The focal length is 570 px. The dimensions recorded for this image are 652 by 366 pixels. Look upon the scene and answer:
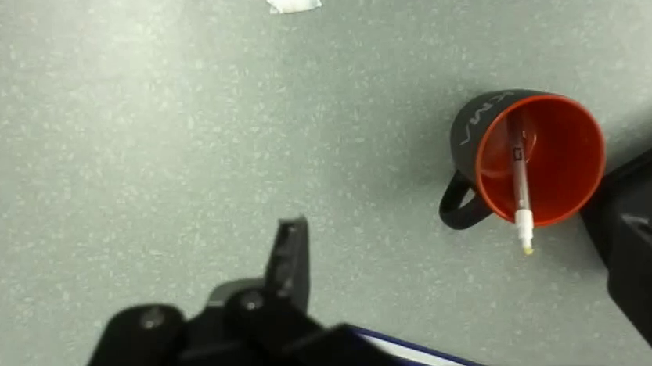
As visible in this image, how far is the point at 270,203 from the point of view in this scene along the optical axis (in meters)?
0.45

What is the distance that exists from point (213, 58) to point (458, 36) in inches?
7.21

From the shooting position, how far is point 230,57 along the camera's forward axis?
0.42 m

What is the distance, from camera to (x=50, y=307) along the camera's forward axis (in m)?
0.46

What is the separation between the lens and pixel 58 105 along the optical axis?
0.42 meters

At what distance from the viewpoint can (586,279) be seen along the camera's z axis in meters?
0.49

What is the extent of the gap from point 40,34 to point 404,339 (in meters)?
0.37

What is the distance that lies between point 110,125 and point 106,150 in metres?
0.02

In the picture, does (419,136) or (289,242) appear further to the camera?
(419,136)

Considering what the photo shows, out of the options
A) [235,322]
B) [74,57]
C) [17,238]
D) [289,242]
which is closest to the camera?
[235,322]

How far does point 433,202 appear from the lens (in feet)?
1.51

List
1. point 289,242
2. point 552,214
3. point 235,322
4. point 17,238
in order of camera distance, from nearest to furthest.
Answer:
point 235,322 < point 289,242 < point 552,214 < point 17,238

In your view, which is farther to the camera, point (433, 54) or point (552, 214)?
point (433, 54)

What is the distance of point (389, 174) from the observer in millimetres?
453

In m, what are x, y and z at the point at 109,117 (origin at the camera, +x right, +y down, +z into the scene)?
(-0.158, -0.048, 0.425)

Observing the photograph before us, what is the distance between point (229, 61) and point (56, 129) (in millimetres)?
135

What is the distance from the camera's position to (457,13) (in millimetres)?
424

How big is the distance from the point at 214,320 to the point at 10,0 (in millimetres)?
374

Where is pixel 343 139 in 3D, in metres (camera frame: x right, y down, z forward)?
(0.013, -0.034, 0.443)

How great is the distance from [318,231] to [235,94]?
0.13 metres

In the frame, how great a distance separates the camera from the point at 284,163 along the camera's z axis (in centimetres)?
44.4

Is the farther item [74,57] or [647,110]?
[647,110]

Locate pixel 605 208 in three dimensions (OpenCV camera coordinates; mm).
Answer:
(209, 19, 423)
